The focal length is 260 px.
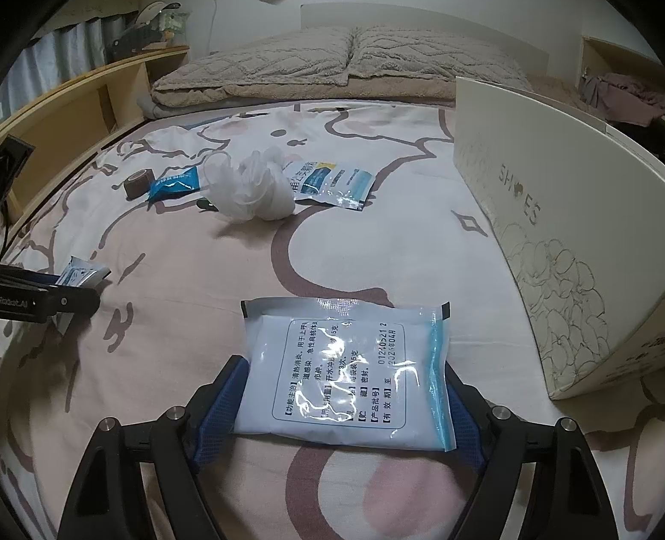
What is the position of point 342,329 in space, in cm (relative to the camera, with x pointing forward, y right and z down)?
(10.9, 0.4, 2.5)

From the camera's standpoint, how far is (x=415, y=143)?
1.045 ft

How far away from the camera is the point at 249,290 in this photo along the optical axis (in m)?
0.14

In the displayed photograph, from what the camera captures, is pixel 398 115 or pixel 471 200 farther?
pixel 398 115

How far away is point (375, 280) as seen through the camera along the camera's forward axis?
5.69 inches

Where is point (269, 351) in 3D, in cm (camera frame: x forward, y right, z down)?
(10.4, -2.6, 3.4)

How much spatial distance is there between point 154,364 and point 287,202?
0.13 meters

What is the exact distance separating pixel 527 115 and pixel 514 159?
3.5 centimetres

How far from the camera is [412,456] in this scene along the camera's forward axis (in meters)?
0.08

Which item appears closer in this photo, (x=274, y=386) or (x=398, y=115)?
(x=274, y=386)

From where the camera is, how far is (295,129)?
0.35 meters

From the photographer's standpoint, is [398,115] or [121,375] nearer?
[121,375]

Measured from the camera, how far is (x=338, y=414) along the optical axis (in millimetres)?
84

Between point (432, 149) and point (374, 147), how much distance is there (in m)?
0.08

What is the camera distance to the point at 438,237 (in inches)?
6.68

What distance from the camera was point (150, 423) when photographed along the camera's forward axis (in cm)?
6.0

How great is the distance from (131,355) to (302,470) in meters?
0.11
